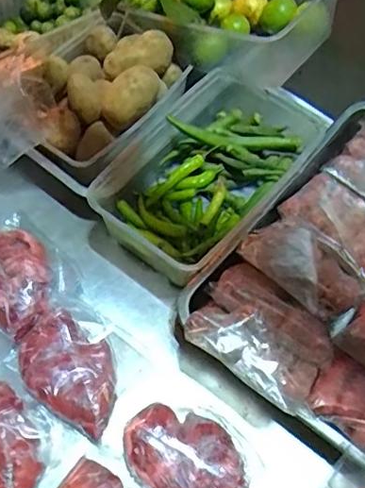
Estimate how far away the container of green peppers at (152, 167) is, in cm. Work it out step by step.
Edges: (286, 91), (132, 254)
Actual size ≈ 26.8 cm
Apparent size = √((286 - 132)² + (254 - 91)²) = 224 px
Focal length ≈ 530 px
Depth = focal length · actual size / apparent size = 530 · 26.8 / 224 = 63.4 cm
